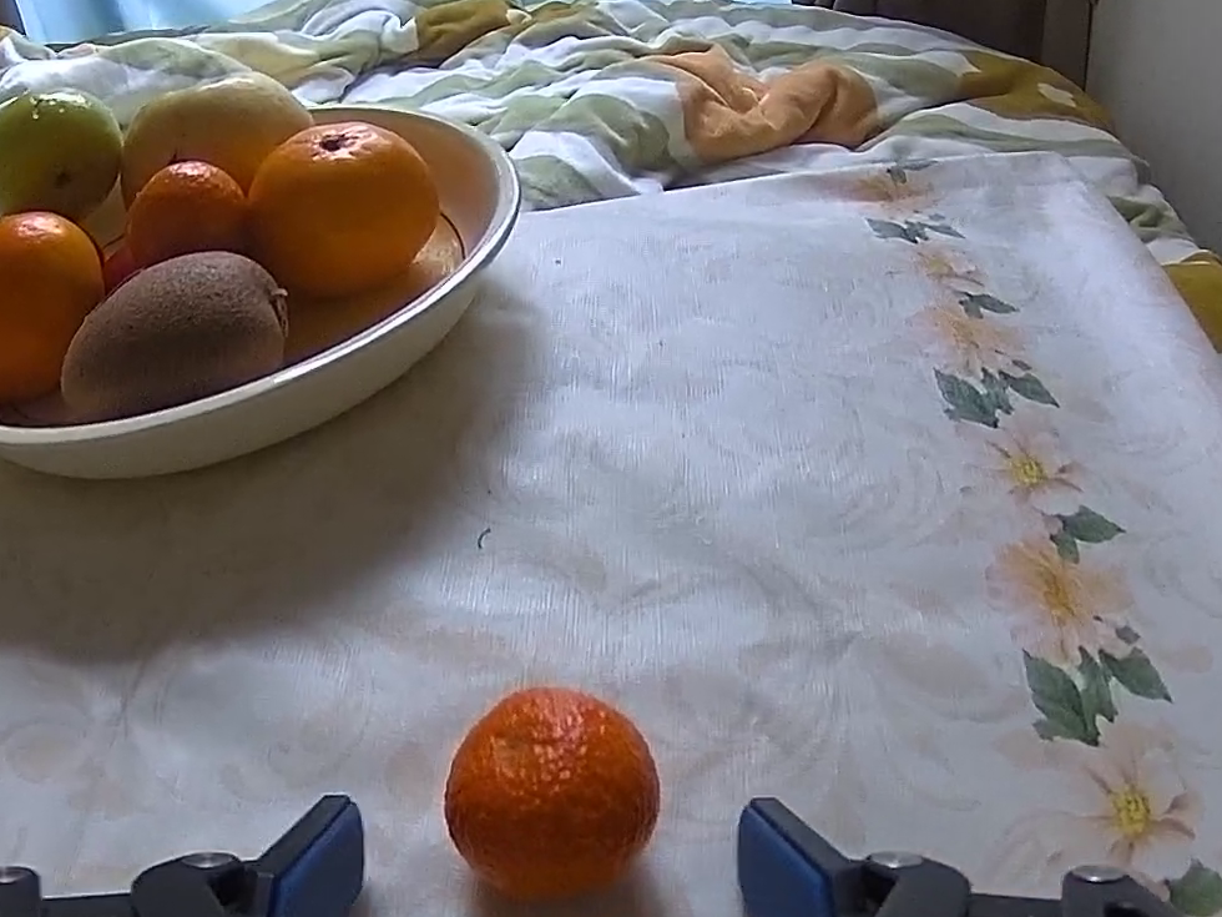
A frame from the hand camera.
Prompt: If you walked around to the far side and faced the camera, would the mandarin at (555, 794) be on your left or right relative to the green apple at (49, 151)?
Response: left

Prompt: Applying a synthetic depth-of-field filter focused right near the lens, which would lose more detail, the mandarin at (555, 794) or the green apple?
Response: the green apple

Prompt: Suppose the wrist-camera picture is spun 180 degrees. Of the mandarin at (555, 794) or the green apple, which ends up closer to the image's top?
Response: the mandarin

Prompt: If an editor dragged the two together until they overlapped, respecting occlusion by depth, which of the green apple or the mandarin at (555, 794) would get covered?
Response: the green apple

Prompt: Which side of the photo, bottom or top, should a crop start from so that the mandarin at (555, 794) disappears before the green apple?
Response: bottom

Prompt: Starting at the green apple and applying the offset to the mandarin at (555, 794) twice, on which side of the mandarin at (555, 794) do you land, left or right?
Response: right

